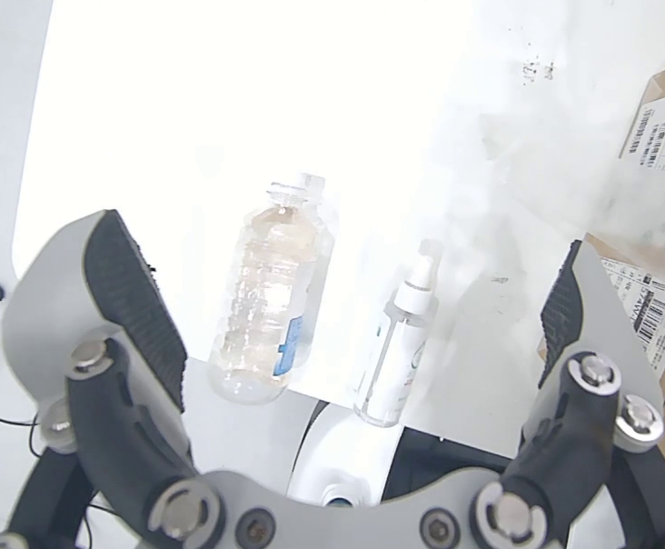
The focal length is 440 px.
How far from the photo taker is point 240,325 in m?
0.395

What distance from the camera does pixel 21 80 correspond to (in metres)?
1.003

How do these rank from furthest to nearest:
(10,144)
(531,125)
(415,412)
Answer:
(10,144), (415,412), (531,125)

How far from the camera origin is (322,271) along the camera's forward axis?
375 mm

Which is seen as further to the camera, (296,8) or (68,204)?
(68,204)

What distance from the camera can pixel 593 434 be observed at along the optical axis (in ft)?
0.265

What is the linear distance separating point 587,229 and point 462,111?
0.448 feet

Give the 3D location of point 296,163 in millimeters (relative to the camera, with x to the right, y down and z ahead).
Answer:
(-30, -92, 354)

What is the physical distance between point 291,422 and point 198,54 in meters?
0.909

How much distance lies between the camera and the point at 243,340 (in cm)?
39.2

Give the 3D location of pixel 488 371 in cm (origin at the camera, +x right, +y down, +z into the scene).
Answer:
(13.2, 8.2, 37.1)

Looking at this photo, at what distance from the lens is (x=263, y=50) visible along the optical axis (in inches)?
13.21

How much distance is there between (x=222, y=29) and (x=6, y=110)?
100.3 centimetres

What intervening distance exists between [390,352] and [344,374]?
6.7cm

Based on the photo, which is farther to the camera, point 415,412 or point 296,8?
point 415,412

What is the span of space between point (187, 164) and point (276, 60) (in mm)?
116

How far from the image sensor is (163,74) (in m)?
0.353

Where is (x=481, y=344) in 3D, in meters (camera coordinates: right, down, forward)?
(0.125, 0.059, 0.367)

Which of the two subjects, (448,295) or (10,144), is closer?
(448,295)

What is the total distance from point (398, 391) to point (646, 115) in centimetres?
27.2

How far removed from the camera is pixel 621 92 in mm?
301

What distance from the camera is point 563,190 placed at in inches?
12.85

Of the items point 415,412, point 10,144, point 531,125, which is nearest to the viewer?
point 531,125
